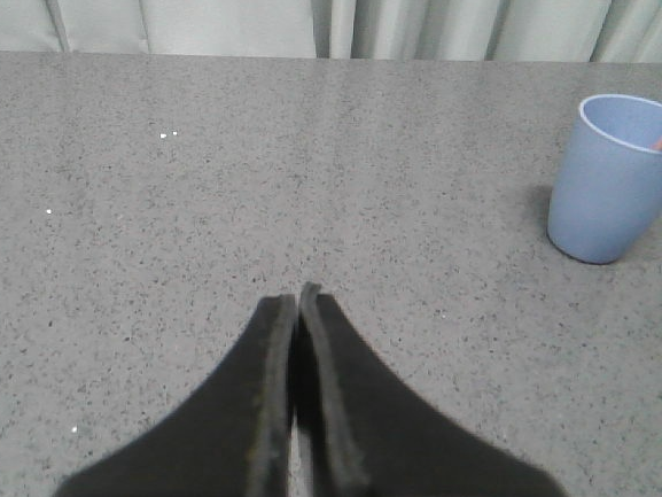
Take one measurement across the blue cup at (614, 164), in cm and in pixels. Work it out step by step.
Actual size ~ 12.0 cm
Opposite edges: (594, 263), (628, 96)
Size in pixels = sqrt((628 - 594)**2 + (263 - 96)**2) = 170 px
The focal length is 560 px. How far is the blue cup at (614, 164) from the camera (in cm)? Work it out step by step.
Depth = focal length * actual size / size in pixels = 560 * 12.0 / 170 = 39.5 cm
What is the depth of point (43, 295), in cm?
36.0
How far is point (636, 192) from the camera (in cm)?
35.7
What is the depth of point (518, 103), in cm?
61.3
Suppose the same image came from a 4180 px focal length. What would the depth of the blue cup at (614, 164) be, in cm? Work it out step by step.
Depth = focal length * actual size / size in pixels = 4180 * 12.0 / 170 = 295.1 cm
